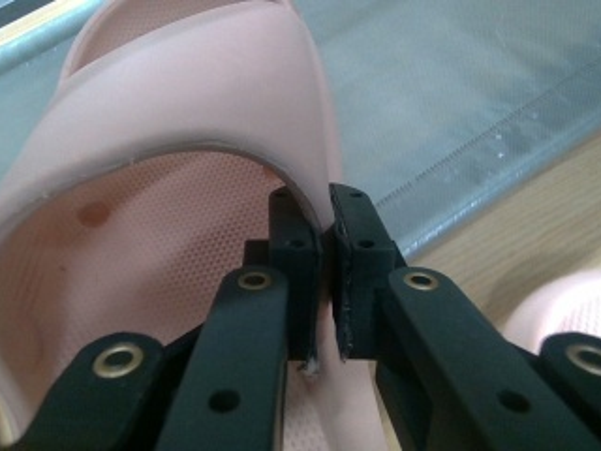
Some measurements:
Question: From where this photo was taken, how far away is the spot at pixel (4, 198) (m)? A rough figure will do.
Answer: 0.08 m

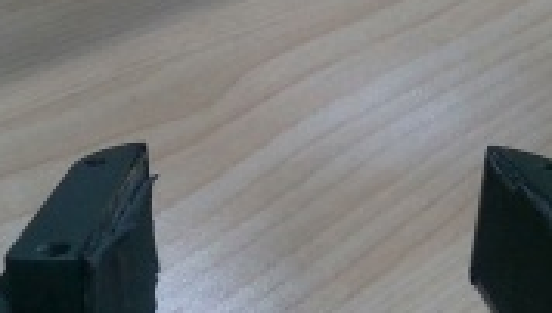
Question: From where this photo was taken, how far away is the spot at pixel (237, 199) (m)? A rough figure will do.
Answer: 0.18 m

